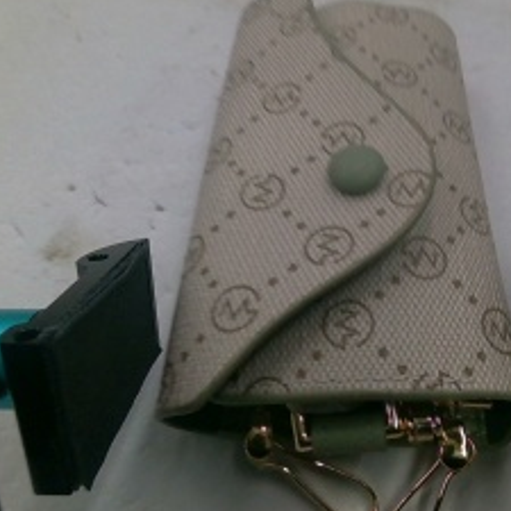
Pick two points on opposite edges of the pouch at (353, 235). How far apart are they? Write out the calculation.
Real size ≈ 5.8 cm
Edge pixels: (198, 208), (496, 260)
Size in the image = √((496 - 198)² + (260 - 208)²) = 303 px
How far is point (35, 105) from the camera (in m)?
0.146
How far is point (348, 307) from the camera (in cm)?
8.3
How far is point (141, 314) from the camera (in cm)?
8.4
